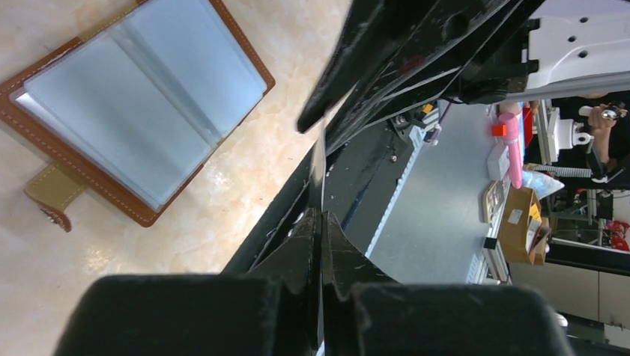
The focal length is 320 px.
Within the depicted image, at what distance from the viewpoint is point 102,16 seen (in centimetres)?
19.3

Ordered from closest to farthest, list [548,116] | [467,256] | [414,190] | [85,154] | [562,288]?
[85,154]
[414,190]
[467,256]
[548,116]
[562,288]

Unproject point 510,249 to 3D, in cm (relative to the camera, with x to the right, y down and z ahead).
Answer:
(167.1, 61.2, 272.0)

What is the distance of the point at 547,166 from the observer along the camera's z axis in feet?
4.07

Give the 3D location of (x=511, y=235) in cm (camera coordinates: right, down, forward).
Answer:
(167.2, 49.5, 271.1)

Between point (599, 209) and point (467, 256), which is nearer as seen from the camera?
point (467, 256)

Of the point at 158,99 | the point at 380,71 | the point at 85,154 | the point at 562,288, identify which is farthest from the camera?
the point at 562,288

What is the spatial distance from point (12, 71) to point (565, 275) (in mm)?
4800

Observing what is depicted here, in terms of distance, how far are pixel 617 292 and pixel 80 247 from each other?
4756mm

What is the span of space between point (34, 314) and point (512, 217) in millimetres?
3138

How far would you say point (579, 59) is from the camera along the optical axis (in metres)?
0.32

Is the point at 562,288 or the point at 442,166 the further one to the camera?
the point at 562,288

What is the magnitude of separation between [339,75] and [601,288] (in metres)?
4.71

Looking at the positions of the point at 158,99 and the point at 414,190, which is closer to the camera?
the point at 158,99

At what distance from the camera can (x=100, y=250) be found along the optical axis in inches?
7.75

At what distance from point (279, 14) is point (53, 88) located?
0.19 m

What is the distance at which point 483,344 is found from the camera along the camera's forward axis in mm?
29

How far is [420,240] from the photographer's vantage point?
506mm

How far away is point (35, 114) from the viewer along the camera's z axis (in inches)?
6.52

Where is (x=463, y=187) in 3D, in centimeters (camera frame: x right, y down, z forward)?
(29.4, 1.9, 63.5)

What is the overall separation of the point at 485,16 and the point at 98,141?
0.663 feet

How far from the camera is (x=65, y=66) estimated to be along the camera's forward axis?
0.569 ft

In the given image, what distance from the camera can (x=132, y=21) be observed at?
19.6 cm
